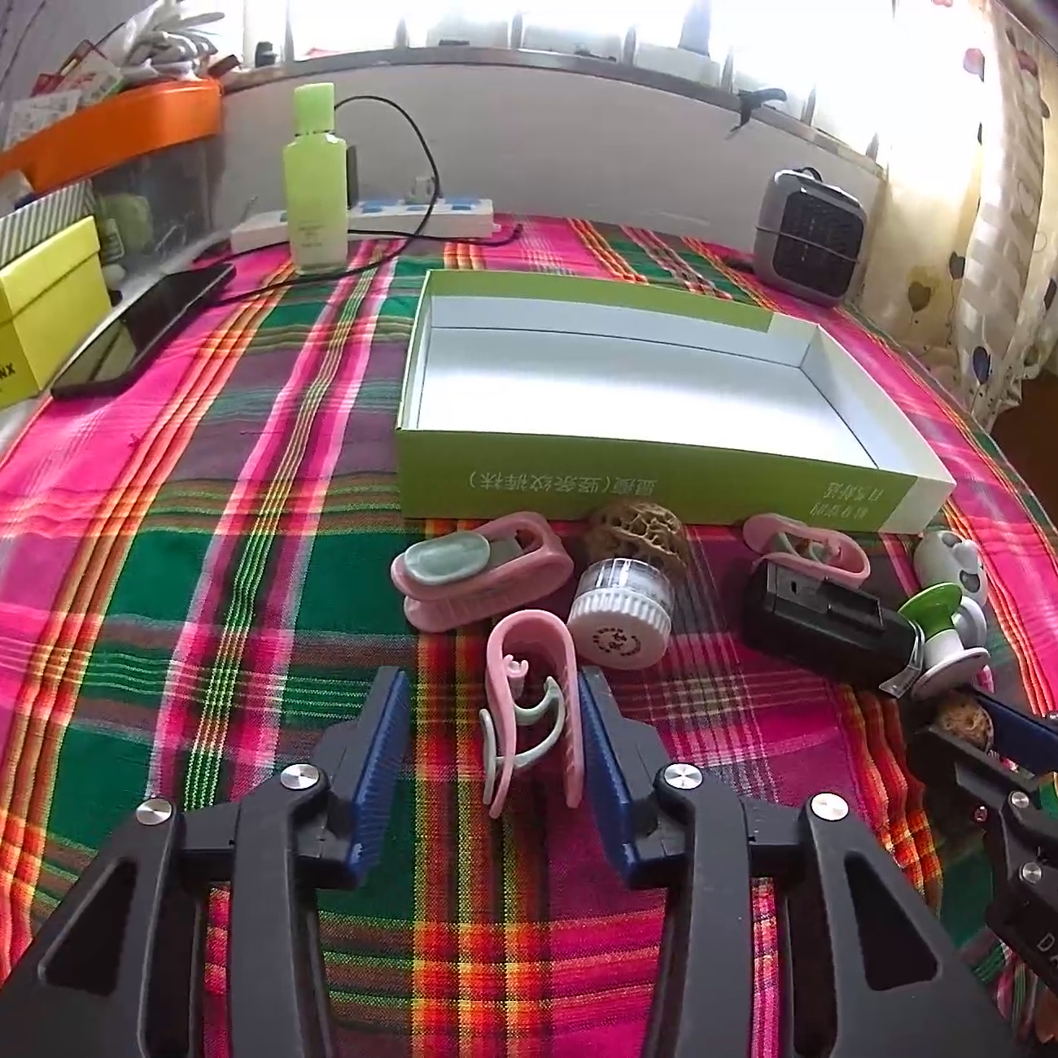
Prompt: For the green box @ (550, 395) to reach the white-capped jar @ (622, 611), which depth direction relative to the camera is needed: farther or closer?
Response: Closer

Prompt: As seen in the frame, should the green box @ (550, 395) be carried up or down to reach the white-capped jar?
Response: Down

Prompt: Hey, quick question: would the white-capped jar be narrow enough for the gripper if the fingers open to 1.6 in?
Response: Yes

